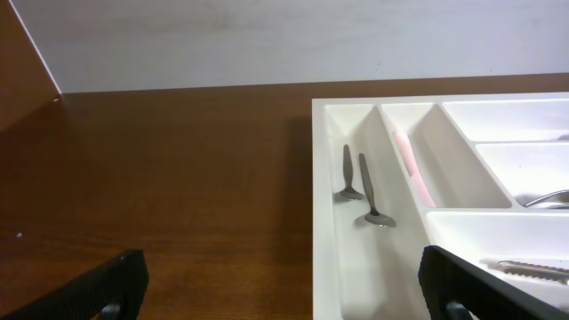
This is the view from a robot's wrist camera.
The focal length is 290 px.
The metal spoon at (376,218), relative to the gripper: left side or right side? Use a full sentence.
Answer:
To grasp the metal spoon at (376,218), the jaws have to slide right.
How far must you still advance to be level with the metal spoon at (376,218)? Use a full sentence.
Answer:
Only counting the approach direction, the metal spoon at (376,218) is forward of the fingertip plane by 0.173 meters.
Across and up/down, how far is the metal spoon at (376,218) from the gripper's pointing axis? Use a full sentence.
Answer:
The alignment correction needed for the metal spoon at (376,218) in the gripper's own frame is 0.095 meters right and 0.114 meters down.
